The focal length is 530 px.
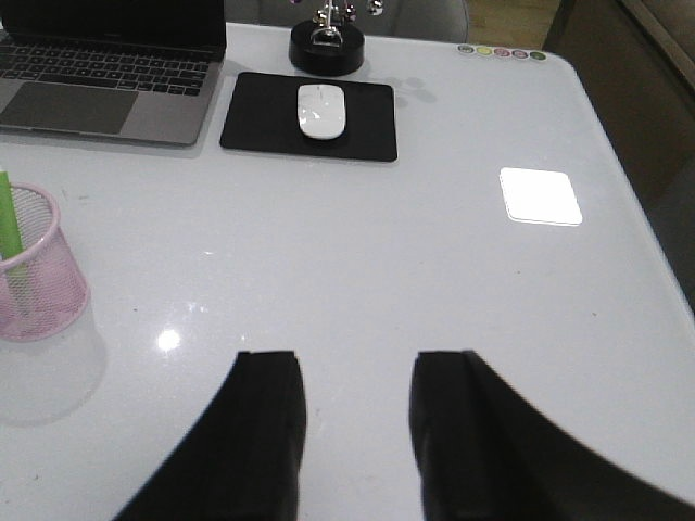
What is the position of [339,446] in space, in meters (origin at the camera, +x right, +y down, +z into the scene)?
(-0.004, 0.150, 0.405)

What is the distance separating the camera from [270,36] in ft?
2.609

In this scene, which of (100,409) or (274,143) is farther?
(274,143)

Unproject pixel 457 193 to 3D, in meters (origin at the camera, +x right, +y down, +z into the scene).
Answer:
(0.128, -0.061, 0.603)

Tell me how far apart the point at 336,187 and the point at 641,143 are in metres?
0.916

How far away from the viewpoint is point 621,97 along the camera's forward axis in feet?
4.228

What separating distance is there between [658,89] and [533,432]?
4.291ft

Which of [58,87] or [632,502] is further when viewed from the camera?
[58,87]

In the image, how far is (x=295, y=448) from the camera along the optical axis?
0.309ft

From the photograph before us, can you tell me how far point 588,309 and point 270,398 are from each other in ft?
1.592

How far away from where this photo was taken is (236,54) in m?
0.753

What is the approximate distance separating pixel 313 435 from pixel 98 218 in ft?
0.998

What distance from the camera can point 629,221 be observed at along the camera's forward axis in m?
0.596

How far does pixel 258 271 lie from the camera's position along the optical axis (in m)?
0.506

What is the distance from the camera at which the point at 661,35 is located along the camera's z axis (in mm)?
1168

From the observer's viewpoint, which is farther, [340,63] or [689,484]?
[340,63]

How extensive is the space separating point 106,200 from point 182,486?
530 mm

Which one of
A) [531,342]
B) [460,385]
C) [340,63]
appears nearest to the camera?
[460,385]

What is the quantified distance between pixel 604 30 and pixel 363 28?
79.7 cm

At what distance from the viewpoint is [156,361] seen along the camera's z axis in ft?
1.433

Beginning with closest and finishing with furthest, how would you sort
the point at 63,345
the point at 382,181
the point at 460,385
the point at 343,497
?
1. the point at 460,385
2. the point at 343,497
3. the point at 63,345
4. the point at 382,181

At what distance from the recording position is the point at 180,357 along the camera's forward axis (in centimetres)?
44.1

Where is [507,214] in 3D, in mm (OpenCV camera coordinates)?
(180, -37, 588)
